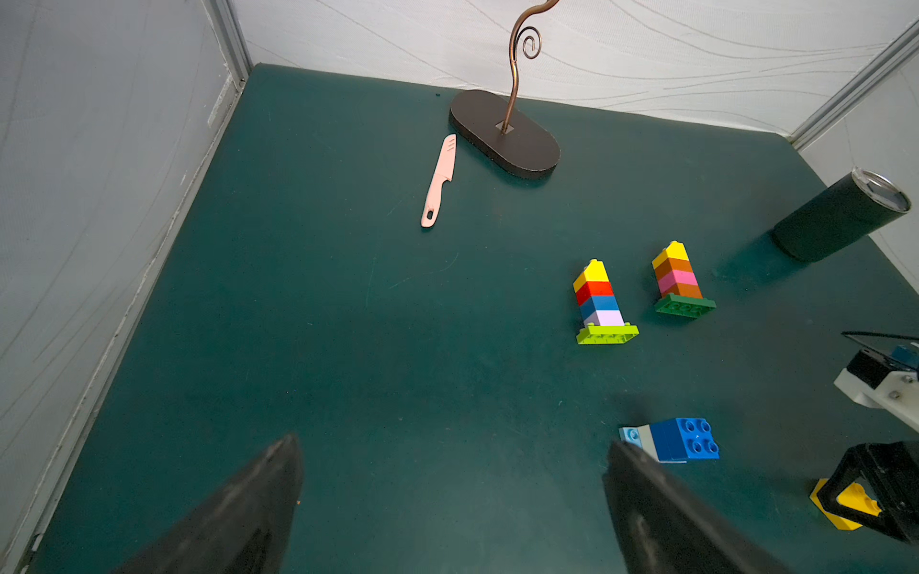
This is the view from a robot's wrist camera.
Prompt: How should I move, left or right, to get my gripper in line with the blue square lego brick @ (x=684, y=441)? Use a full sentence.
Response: The blue square lego brick @ (x=684, y=441) lies to the gripper's right.

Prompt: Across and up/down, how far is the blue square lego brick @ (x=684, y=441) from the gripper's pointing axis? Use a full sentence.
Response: The alignment correction needed for the blue square lego brick @ (x=684, y=441) in gripper coordinates is 21.1 cm to the right and 16.9 cm down.

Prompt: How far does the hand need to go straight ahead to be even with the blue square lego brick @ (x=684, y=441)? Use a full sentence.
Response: The blue square lego brick @ (x=684, y=441) lies ahead of the gripper tips, along the gripper axis, by 13.7 cm.

